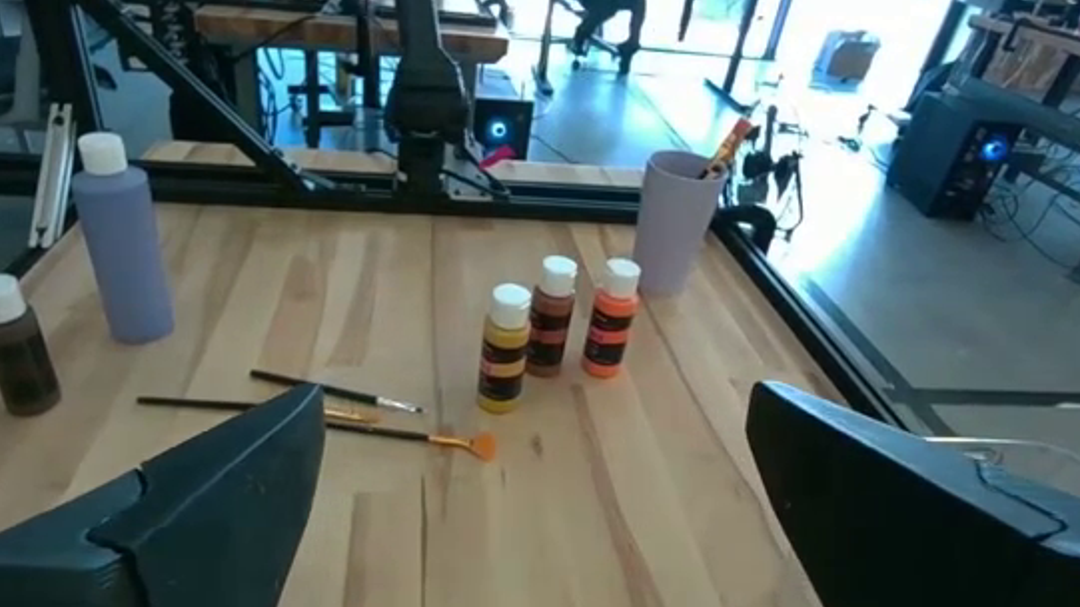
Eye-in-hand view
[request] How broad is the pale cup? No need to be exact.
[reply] about 7 cm
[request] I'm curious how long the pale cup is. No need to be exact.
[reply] about 15 cm
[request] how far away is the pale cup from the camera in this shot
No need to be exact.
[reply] about 62 cm
